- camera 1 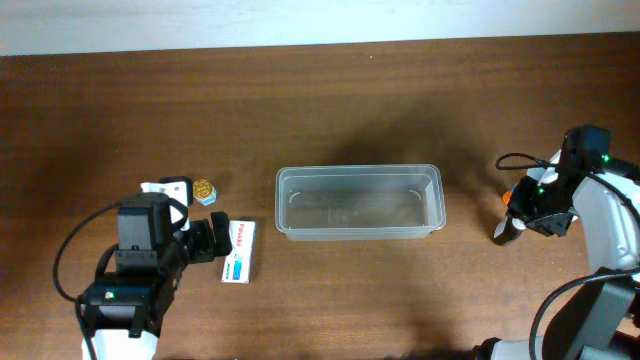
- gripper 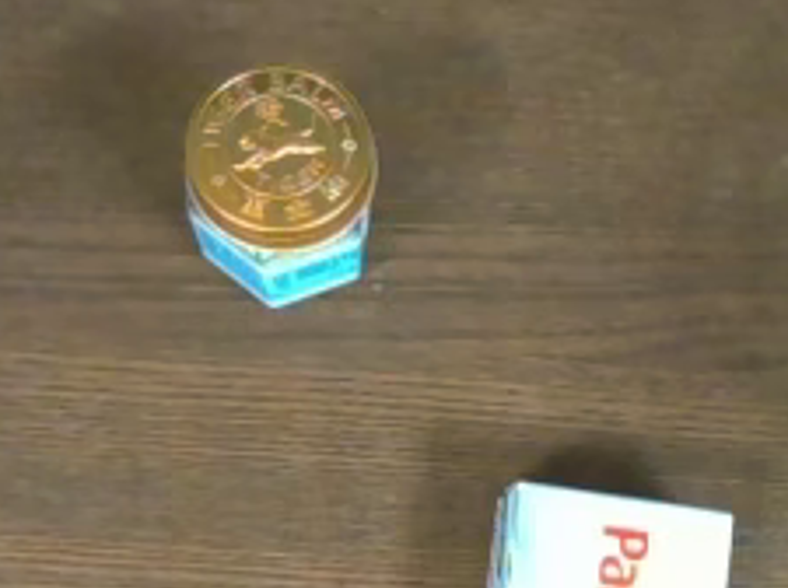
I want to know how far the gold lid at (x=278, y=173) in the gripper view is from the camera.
about 23.8 centimetres

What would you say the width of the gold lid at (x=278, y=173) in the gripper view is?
about 3.9 centimetres

